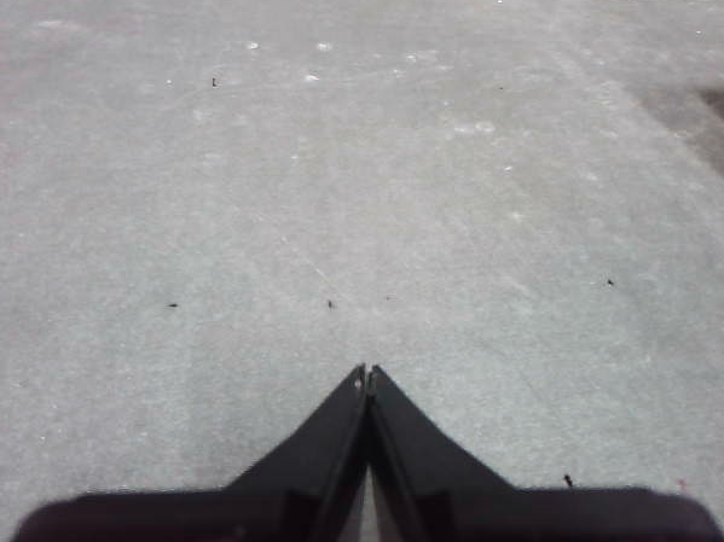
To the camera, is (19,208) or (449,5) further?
(449,5)

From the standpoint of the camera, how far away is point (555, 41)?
0.549 m

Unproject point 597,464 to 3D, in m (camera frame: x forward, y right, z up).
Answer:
(0.208, 0.089, -0.073)

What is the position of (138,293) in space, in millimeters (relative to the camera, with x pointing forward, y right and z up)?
(261, -106, -11)

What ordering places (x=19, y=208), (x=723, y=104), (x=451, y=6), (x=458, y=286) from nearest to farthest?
(x=458, y=286), (x=19, y=208), (x=723, y=104), (x=451, y=6)

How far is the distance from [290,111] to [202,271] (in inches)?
7.04

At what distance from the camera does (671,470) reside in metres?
0.208

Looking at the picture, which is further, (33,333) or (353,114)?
(353,114)

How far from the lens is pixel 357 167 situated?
35.5cm

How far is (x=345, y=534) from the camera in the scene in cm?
9.7

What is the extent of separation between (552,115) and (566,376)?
0.259 meters

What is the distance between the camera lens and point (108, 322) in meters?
0.247

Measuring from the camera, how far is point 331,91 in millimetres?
436

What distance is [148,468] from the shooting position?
198 mm

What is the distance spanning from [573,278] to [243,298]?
0.169 metres

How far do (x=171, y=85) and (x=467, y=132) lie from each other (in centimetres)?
22.9

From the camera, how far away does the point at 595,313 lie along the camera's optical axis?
0.879ft

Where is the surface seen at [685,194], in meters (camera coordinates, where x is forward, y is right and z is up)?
(0.351, 0.207, 0.049)

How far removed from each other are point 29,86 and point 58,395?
0.296m

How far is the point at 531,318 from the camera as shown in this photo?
0.264 metres

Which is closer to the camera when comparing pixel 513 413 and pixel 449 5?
pixel 513 413

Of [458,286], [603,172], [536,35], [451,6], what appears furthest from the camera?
[451,6]

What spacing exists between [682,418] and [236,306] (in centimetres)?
19.9
